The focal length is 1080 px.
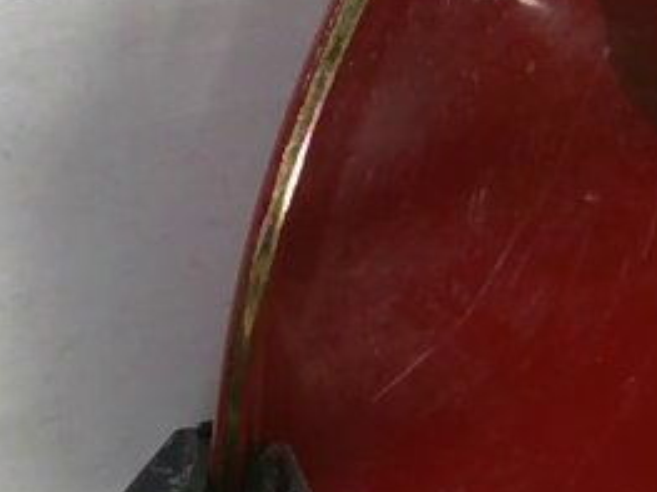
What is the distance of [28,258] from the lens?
136 mm

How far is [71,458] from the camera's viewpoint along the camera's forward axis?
0.488 ft

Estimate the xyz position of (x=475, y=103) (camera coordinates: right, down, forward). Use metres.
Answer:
(0.017, -0.017, 0.131)

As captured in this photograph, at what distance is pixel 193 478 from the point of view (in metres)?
0.121

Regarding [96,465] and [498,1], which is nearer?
[498,1]

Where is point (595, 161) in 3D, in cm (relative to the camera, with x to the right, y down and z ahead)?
(3.3, -1.0, 13.9)

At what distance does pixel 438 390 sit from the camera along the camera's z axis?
0.147 m

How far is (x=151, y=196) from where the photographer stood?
13.7 centimetres

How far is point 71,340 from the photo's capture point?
14.2cm

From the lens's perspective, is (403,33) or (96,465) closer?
(403,33)

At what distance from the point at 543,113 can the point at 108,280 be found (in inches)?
2.31

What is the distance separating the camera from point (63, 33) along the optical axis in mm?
127

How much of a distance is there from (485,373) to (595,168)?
0.031m

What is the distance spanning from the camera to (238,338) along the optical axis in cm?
11.4

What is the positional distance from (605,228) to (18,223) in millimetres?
76

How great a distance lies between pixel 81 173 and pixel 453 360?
54 millimetres

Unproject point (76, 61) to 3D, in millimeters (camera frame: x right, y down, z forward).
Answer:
(-30, -22, 128)

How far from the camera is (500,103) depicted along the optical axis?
5.21 inches

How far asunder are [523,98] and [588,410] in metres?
0.049

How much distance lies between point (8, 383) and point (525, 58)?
78mm
